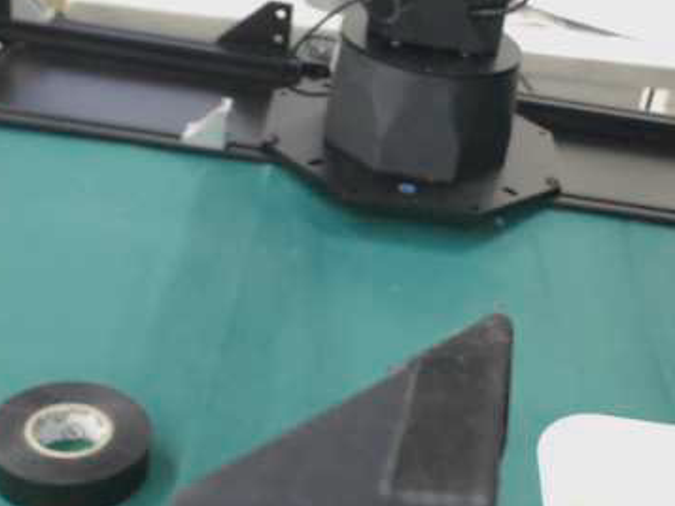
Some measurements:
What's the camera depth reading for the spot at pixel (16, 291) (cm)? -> ~68.2 cm.
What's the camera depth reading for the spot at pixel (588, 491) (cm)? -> ~56.2 cm.
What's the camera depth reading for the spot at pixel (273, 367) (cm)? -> ~64.8 cm.
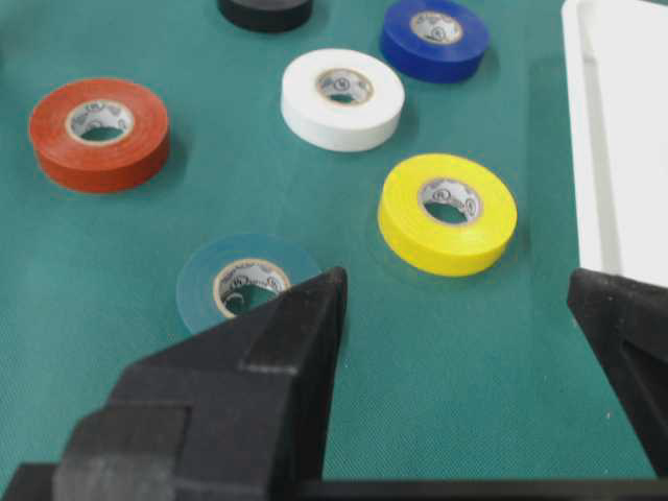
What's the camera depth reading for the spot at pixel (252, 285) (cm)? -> ~34.1 cm.
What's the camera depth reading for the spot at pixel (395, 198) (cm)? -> ~36.6 cm.
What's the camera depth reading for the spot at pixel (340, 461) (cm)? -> ~29.4 cm.
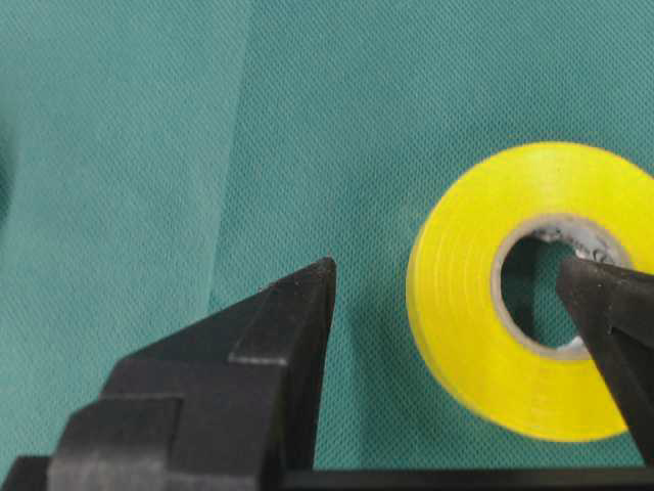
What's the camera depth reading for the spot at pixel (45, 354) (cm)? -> ~18.1 cm.
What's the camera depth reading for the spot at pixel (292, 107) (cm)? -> ~19.2 cm.
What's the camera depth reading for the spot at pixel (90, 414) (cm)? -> ~7.7 cm.
